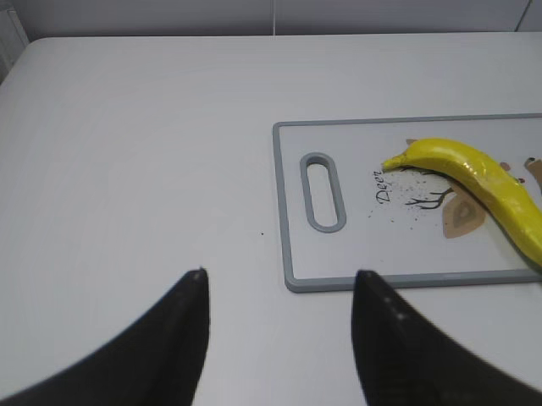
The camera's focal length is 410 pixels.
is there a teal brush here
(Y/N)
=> N
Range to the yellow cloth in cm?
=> I don't see a yellow cloth.
Point to a slot handle.
=> (323, 191)
Locate the board and estimate the distance from the camera (cm).
=> (288, 212), 43.6 cm
Along the viewing direction, how far away is the spot at pixel (390, 329) in cm?
=> around 8.7 cm
